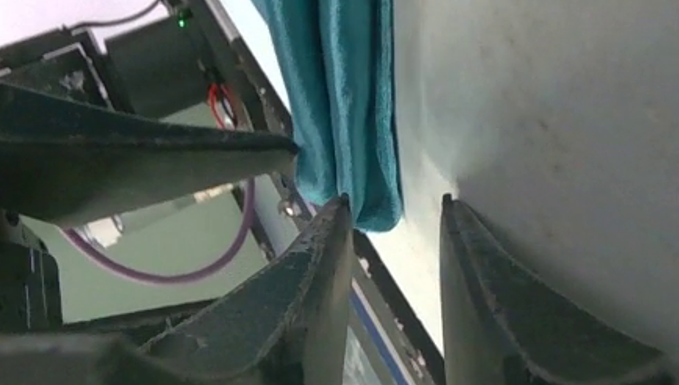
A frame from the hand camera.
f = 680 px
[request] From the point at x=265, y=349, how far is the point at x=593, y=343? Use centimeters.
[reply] around 3.6 cm
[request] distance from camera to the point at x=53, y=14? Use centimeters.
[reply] around 73.3 cm
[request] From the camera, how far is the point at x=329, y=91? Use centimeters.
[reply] around 16.3 cm
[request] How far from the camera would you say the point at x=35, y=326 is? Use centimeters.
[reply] around 20.1 cm
